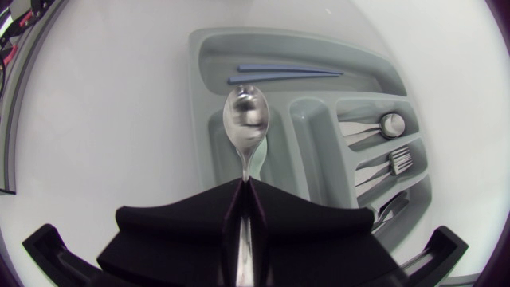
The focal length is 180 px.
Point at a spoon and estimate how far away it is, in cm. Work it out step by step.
Position in the image: (247, 116)
Endpoints: (226, 133), (265, 133)
Apparent size = 265 - 226 = 39 px
Actual size ~ 2.2 cm
Distance from the camera = focal length * actual size / apparent size = 180 * 2.2 / 39 = 10.2 cm
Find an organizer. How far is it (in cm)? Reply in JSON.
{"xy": [312, 163], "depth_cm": 17.0}
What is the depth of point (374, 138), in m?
0.223
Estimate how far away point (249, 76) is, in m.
0.188
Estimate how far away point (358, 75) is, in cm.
26.8
